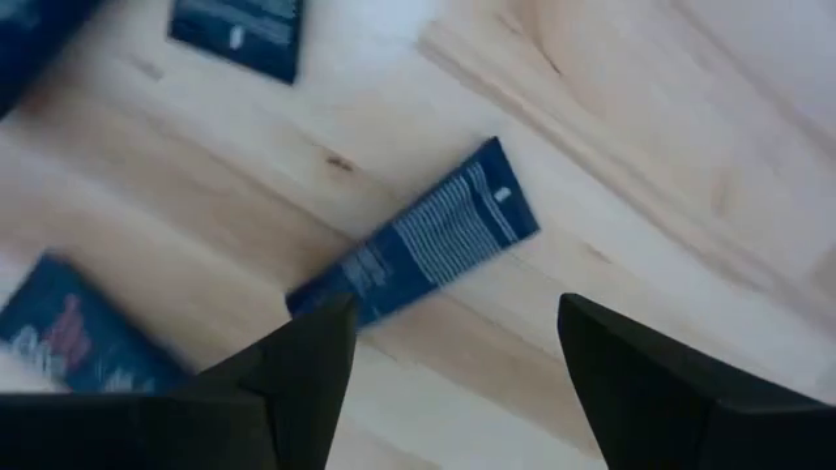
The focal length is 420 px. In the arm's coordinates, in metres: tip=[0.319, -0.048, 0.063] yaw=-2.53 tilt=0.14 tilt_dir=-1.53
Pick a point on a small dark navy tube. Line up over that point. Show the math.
Small dark navy tube: pixel (39, 21)
Going straight down, the gripper lands at: (434, 249)
Gap right in the picture ≈ -0.125 m
Gap up in the picture ≈ 0.078 m
Picture right, in the arm's axes = (cos(yaw), sin(yaw)) = (cos(-2.53), sin(-2.53)) = (-0.819, -0.574)
Picture up, in the arm's axes = (-sin(yaw), cos(yaw)) = (0.574, -0.819)
Move = gap right × picture right + gap up × picture up = -0.125 × (-0.819, -0.574) + 0.078 × (0.574, -0.819) = (0.147, 0.008) m
Goal = tip + move = (0.319, -0.048) + (0.147, 0.008) = (0.466, -0.040) m
Distance to move = √(0.147² + 0.008²) = 0.147 m
Lined up to begin with (within 0.02 m)? 0.147 ≥ 0.02, so no
